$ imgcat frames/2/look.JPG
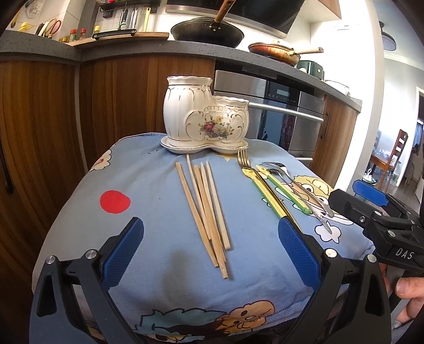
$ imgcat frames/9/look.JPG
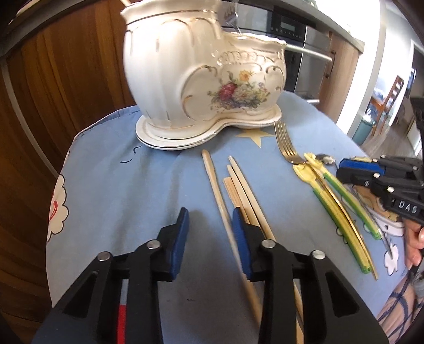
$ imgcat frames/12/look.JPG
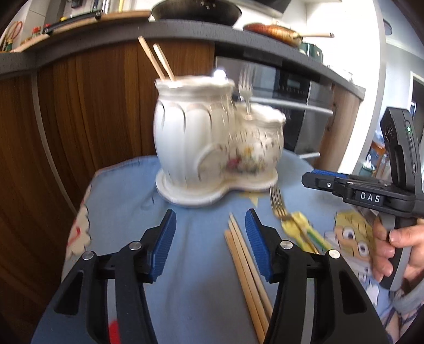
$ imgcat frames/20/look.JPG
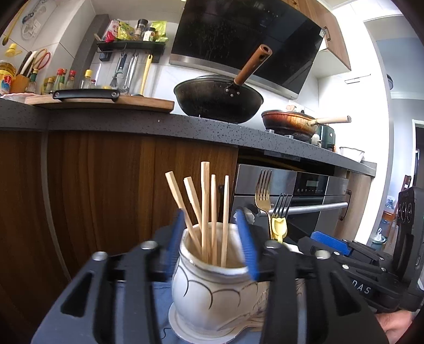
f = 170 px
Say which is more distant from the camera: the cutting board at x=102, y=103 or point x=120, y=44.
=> point x=120, y=44
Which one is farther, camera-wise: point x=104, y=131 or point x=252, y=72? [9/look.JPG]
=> point x=104, y=131
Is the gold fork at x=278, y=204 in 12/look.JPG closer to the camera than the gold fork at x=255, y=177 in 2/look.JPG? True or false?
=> true
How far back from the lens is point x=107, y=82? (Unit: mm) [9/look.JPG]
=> 276 mm
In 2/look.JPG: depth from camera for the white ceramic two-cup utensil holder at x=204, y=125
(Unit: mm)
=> 298 mm
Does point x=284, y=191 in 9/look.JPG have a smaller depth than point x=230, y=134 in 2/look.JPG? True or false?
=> true
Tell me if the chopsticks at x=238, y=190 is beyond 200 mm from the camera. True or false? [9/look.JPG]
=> false
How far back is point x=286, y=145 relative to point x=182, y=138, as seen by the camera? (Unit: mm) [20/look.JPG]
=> 73 mm
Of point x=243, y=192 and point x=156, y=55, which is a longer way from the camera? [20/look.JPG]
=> point x=156, y=55
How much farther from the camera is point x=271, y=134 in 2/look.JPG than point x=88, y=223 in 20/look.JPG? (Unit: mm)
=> 367 mm
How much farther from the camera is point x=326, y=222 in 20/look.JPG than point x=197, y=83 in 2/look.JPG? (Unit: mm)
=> 309 mm
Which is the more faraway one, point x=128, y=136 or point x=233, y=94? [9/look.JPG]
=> point x=128, y=136
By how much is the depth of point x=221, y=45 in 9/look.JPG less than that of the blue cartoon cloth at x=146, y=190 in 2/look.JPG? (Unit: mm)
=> 100 mm
